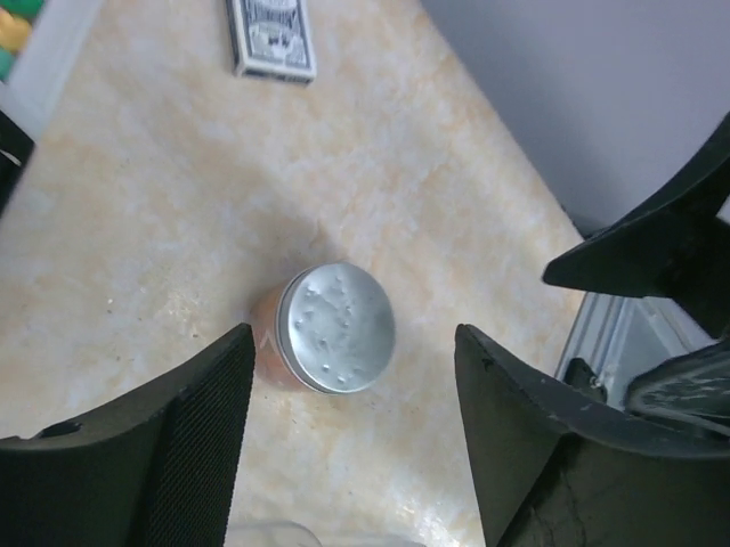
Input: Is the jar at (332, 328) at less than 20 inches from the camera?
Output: yes
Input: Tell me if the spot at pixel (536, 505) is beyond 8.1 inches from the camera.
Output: no
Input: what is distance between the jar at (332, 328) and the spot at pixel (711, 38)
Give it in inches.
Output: 18.1 inches
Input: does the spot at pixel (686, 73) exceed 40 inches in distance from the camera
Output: no
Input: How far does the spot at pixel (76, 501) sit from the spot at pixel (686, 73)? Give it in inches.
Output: 24.1 inches
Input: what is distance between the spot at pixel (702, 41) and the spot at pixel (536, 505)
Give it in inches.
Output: 21.7 inches
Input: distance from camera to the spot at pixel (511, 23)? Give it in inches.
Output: 21.4 inches
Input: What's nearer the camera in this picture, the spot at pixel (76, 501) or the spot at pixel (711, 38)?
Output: the spot at pixel (76, 501)
